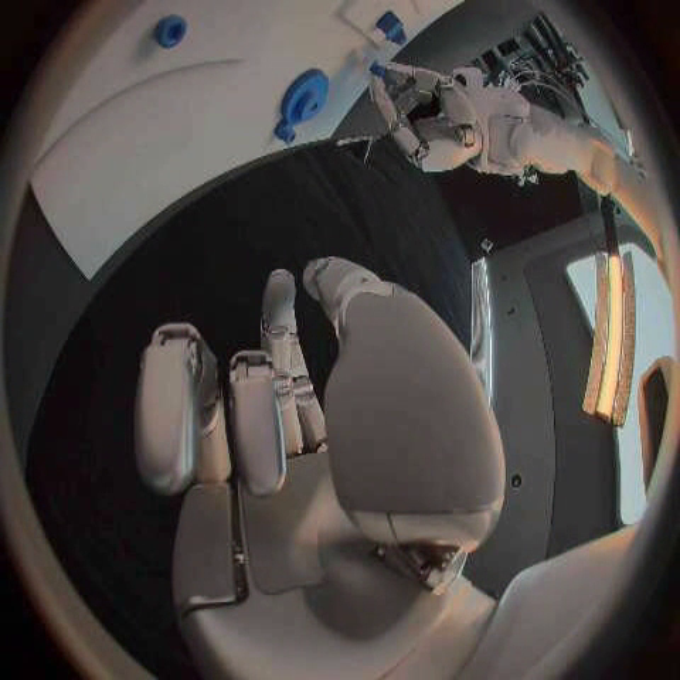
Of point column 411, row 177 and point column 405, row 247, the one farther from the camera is point column 411, row 177.
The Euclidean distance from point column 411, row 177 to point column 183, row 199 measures 1870 mm.
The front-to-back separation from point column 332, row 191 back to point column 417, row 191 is 652 mm.
